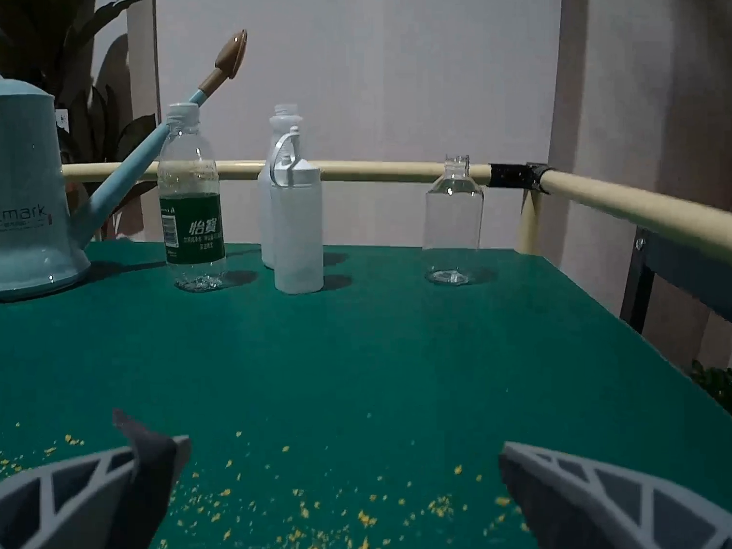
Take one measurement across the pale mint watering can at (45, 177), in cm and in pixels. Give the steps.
Physical span: about 21.7 cm
Edges: (9, 80), (83, 276)
Span in pixels = sqrt((83 - 9)^2 + (276 - 80)^2) = 210 px
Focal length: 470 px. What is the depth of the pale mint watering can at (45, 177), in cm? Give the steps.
Distance = focal length * physical span / span in pixels = 470 * 21.7 / 210 = 48.6 cm
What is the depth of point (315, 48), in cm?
148.1
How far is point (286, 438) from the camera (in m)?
0.248
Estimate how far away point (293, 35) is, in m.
1.475
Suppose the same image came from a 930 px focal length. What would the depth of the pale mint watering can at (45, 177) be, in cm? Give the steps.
Distance = focal length * physical span / span in pixels = 930 * 21.7 / 210 = 96.1 cm
